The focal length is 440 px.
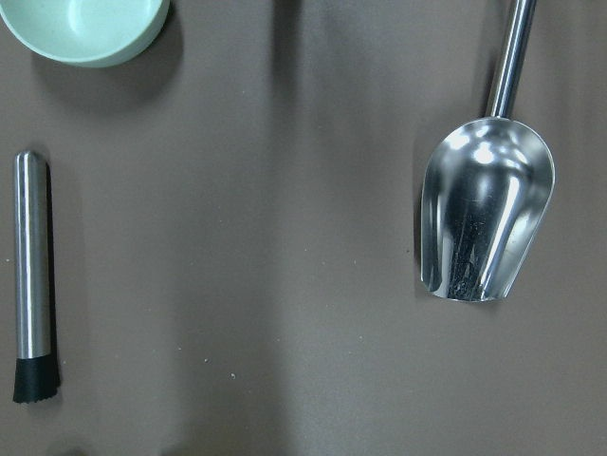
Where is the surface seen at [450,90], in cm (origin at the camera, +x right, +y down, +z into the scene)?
(12.3, -11.5, 37.2)

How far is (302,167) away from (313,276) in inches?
3.69

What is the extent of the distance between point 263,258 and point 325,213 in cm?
6.6

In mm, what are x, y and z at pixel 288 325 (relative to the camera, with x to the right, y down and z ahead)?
(-14, 84, 373)

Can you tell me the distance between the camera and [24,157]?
1.198 feet

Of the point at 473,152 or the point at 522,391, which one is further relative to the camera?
the point at 522,391

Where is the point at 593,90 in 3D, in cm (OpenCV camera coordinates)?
(24.2, -11.4, 36.7)

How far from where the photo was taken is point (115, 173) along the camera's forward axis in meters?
0.38

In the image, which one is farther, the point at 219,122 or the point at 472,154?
the point at 219,122

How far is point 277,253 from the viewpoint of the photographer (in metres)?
0.37

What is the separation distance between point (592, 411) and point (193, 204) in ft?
1.24

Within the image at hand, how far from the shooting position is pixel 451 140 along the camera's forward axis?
0.33 meters

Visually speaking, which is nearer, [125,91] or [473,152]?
[473,152]

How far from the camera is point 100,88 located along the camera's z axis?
0.38m

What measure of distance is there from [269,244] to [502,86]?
21.8 cm

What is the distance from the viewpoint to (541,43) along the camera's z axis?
369 mm

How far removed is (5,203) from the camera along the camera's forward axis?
0.38m

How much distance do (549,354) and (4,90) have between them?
0.52 m

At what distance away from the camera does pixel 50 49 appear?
0.34 metres

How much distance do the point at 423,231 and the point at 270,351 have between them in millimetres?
162

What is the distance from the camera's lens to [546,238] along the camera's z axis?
36.7cm
